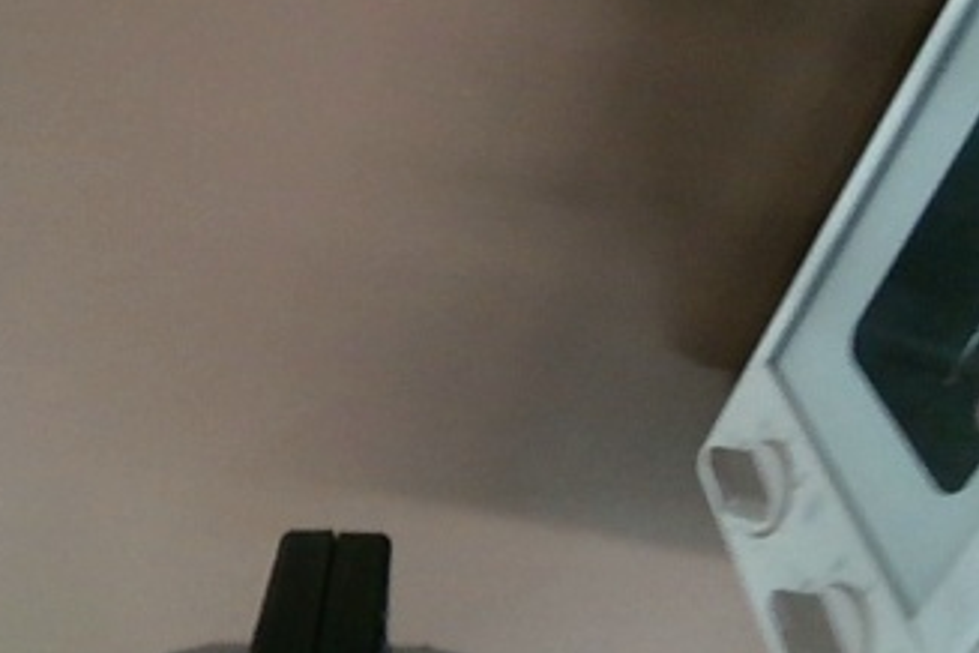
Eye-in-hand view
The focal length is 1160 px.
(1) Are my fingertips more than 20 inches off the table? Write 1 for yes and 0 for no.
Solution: 0
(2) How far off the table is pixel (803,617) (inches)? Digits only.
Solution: 5.8
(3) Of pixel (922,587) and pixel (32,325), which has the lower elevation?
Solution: pixel (32,325)
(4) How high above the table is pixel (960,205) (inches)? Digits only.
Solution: 3.5
